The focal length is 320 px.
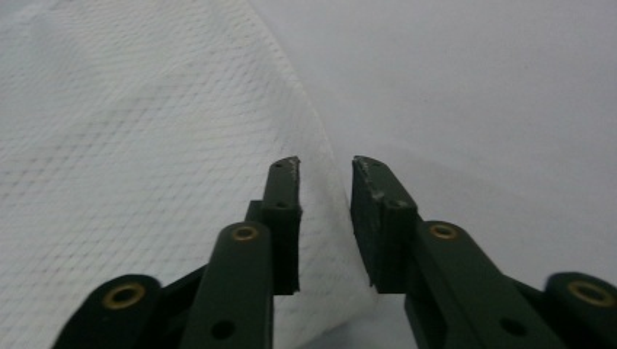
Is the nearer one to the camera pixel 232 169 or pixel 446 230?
pixel 446 230

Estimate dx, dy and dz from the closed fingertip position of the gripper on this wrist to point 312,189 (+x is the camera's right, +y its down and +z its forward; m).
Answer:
(-0.007, -0.001, 0.009)

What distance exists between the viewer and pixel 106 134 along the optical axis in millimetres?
169

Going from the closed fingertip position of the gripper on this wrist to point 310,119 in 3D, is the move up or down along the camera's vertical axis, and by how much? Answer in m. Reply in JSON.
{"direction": "up", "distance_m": 0.032}

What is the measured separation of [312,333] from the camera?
9.6 cm

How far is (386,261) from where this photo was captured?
3.03 inches

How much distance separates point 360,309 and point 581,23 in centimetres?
16.8

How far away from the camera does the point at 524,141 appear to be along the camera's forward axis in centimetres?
13.2

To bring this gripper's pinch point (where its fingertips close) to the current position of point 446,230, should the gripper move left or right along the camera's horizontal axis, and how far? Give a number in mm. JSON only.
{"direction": "right", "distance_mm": 23}

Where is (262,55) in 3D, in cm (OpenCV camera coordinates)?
(-2.4, -6.4, 17.1)

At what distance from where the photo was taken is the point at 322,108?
0.513 feet

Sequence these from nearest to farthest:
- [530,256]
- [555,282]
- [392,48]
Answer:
[555,282]
[530,256]
[392,48]

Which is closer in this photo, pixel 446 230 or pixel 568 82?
pixel 446 230

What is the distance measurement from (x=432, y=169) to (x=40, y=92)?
24.7 centimetres

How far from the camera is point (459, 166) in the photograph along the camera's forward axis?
5.24 inches

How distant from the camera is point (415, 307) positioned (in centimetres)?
7.2

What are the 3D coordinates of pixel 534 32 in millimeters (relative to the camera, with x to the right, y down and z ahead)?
(110, -68, 152)

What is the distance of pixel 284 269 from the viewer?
7.7 cm

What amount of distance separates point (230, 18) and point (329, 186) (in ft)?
0.451

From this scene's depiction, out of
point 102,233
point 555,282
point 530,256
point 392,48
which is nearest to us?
point 555,282

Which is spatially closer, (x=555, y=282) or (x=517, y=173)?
(x=555, y=282)

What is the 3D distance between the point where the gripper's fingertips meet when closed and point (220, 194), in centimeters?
5.0

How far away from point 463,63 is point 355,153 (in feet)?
0.231

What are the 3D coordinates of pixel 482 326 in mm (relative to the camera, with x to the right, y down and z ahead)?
(27, 24, 49)

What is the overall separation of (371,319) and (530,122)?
0.108m

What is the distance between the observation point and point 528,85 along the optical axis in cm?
14.2

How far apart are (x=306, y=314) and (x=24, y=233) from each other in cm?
14.6
